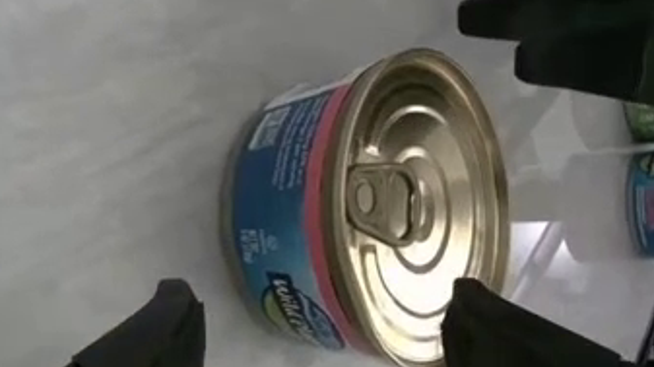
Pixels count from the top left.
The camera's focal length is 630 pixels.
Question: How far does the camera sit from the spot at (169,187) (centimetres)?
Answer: The range from the camera to the spot at (169,187) is 15.6 centimetres.

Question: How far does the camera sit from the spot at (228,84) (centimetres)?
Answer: The range from the camera to the spot at (228,84) is 17.4 centimetres.

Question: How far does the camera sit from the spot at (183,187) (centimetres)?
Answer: The range from the camera to the spot at (183,187) is 15.9 centimetres.

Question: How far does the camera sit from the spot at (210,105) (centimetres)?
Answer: The range from the camera to the spot at (210,105) is 16.8 centimetres.

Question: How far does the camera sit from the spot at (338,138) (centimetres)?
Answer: The range from the camera to the spot at (338,138) is 14.4 centimetres.

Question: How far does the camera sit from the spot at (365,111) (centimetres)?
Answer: The range from the camera to the spot at (365,111) is 15.2 centimetres.

